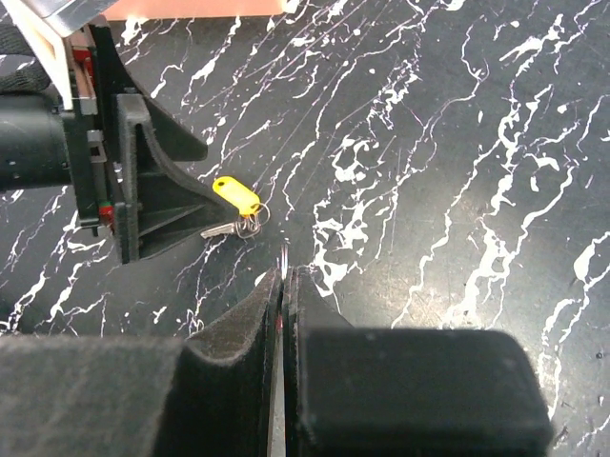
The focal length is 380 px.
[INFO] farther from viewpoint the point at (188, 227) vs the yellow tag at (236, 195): The yellow tag at (236, 195).
